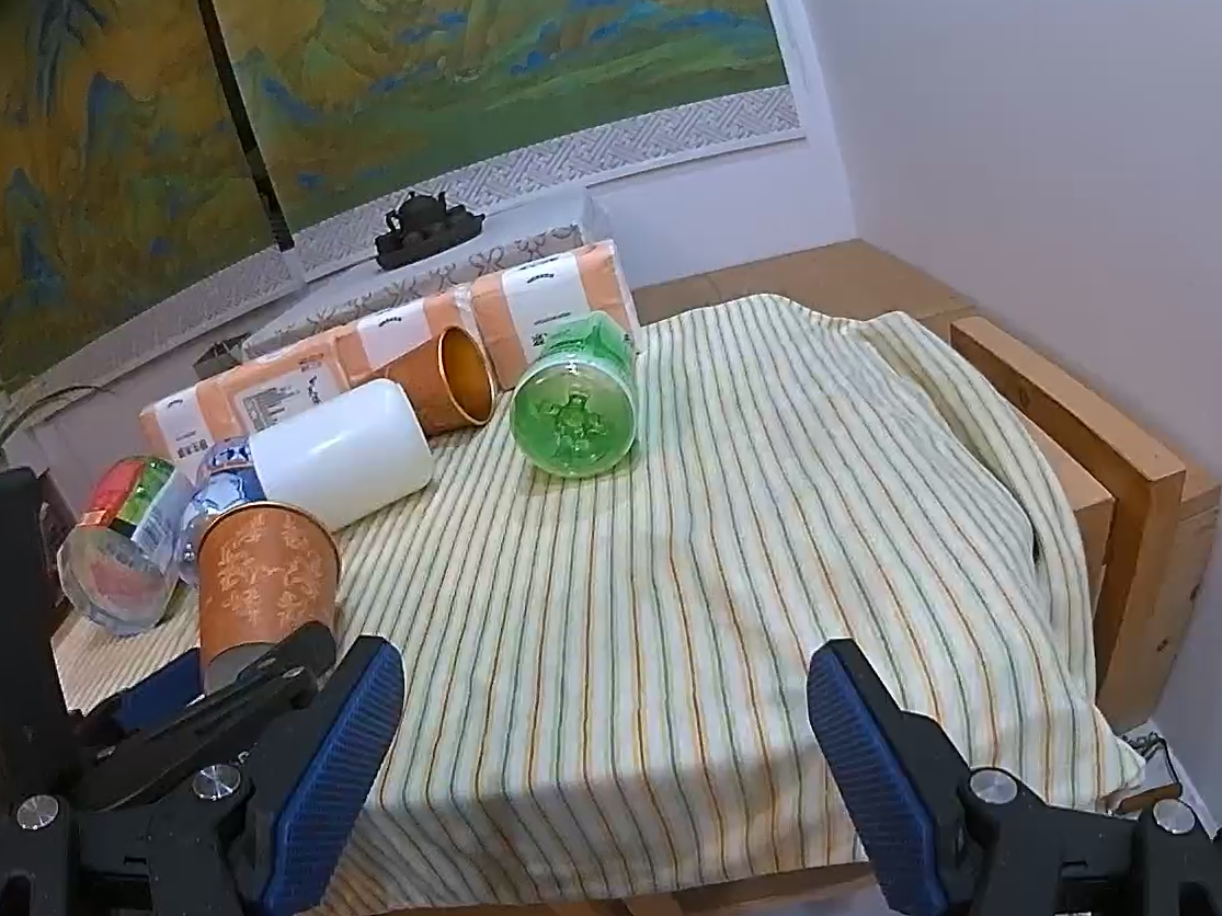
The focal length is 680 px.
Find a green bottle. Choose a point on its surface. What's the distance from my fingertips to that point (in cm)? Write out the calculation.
Where the fingertips would meet: pixel (609, 653), depth ~ 12.9 cm
Green bottle: pixel (572, 416), depth ~ 34.4 cm
Ahead = object depth - fingertip depth = 34.4 - 12.9 = 21.5 cm
Right of the fingertips ~ -1.7 cm
Down from the fingertips ~ -6.2 cm
Total distance = sqrt(ahead**2 + right**2 + down**2) = sqrt(21.5**2 + (-1.7)**2 + (-6.2)**2) = 22.4 cm
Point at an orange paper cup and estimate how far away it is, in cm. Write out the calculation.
Pixel: (444, 377)
Edges: (422, 345), (471, 425)
Size in the image = sqrt((471 - 422)**2 + (425 - 345)**2) = 94 px
True size ~ 6.4 cm
Depth = focal length * true size / size in the image = 680 * 6.4 / 94 = 46.3 cm
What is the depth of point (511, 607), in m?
0.28
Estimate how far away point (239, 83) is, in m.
1.50
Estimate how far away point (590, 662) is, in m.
0.24
